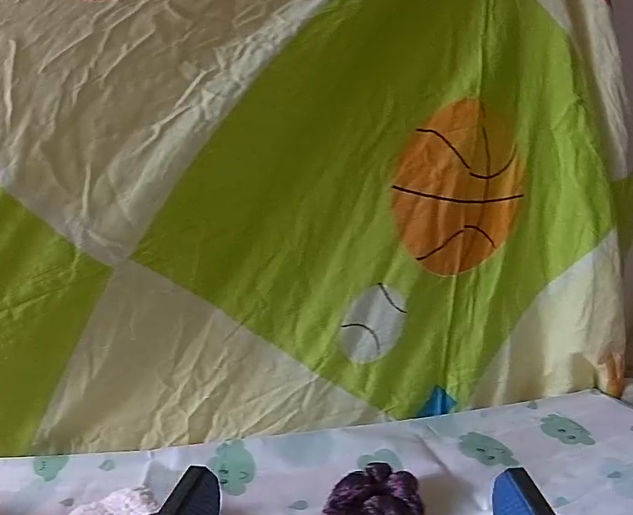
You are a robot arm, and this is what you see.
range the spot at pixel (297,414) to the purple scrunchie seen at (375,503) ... 6 inches
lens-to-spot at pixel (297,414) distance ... 15 inches
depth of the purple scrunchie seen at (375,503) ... 9 inches
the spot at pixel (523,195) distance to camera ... 16 inches
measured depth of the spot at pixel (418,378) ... 16 inches
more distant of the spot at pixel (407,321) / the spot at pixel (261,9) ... The spot at pixel (407,321)
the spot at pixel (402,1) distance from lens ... 14 inches
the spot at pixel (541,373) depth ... 17 inches
